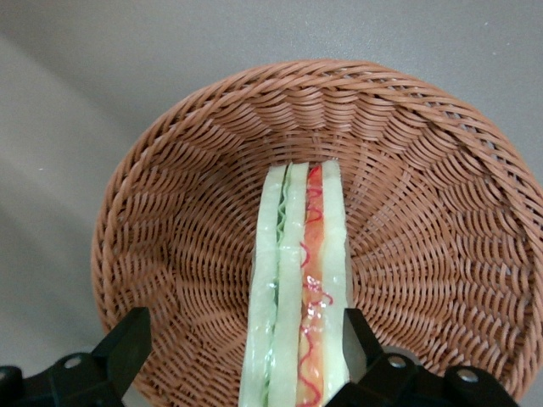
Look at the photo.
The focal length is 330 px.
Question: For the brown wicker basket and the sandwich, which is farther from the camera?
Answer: the brown wicker basket

